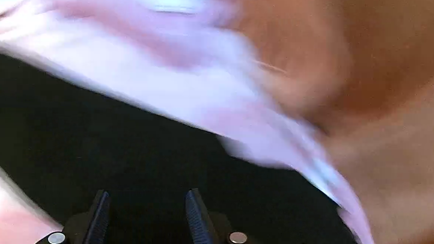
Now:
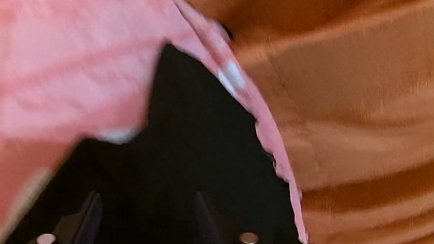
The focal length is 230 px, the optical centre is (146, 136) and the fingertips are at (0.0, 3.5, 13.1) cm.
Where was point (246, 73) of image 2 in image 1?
[339, 174]
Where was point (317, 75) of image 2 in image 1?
[397, 158]
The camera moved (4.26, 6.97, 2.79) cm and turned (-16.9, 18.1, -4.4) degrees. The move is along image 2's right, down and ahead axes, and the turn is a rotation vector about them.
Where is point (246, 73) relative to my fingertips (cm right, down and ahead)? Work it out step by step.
Same point in image 1: (339, 174)
Lens distortion: too large to triangulate
Depth ≈ 29.8 cm
Right of the camera ≈ 14.2 cm
Down from the camera ≈ -9.0 cm
Offset = (right, down, depth) - fingertips = (14.2, -9.0, 29.8) - (0.0, 3.5, 13.1) = (14.2, -12.5, 16.7) cm
Between the fingers? no
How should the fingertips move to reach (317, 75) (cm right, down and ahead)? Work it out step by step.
Same point in image 1: (397, 158)
Lens distortion: too large to triangulate
Depth ≈ 22.3 cm
Right of the camera ≈ 21.5 cm
Down from the camera ≈ -7.7 cm
Offset = (right, down, depth) - fingertips = (21.5, -7.7, 22.3) - (0.0, 3.5, 13.1) = (21.5, -11.2, 9.2) cm
Between the fingers? no
